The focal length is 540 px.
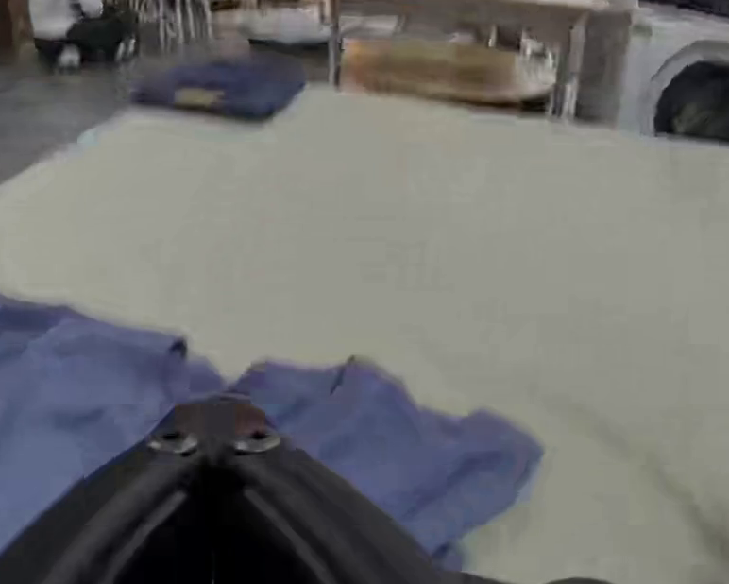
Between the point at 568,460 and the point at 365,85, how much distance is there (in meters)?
1.456

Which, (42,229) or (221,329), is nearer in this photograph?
(221,329)

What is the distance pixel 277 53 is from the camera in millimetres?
3445

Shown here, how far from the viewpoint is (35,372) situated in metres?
0.343

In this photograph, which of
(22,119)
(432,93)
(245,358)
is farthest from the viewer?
(22,119)

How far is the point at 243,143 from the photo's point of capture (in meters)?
0.745

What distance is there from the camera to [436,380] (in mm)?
423

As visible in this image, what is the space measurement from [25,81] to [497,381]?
3548 mm

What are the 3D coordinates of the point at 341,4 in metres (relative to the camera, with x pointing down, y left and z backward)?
(-0.810, 0.034, -1.391)

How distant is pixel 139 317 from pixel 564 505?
36.4cm

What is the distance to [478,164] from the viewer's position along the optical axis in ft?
2.451

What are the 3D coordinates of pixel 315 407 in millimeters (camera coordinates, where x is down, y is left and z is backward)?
(79, 30, -366)

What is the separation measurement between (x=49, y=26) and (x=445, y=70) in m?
2.736

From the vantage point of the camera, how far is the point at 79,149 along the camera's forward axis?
68.4 cm

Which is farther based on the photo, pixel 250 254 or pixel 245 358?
pixel 250 254

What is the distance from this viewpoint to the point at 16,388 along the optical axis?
1.079ft

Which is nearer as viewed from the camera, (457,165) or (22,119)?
(457,165)

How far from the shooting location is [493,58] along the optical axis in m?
1.820

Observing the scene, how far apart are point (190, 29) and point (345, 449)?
435.4 cm

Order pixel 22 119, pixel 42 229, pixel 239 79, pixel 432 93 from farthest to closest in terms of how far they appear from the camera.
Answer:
pixel 22 119 > pixel 432 93 > pixel 239 79 > pixel 42 229

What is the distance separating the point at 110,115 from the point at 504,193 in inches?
92.55

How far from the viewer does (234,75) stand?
89.8cm

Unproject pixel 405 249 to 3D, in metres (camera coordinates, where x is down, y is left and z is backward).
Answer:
(-0.042, -0.042, -0.559)
